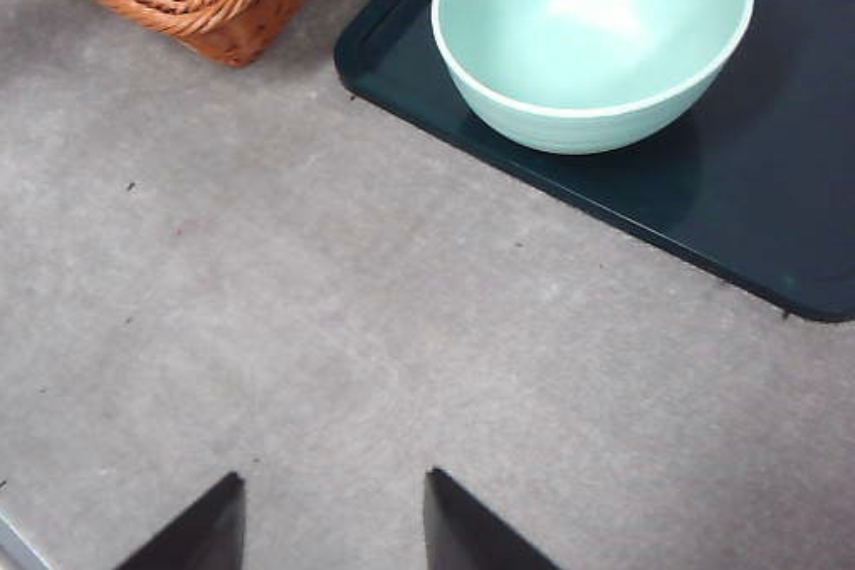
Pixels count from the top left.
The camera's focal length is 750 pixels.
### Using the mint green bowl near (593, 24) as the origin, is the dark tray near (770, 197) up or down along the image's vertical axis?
down

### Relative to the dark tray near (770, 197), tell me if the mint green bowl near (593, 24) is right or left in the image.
left

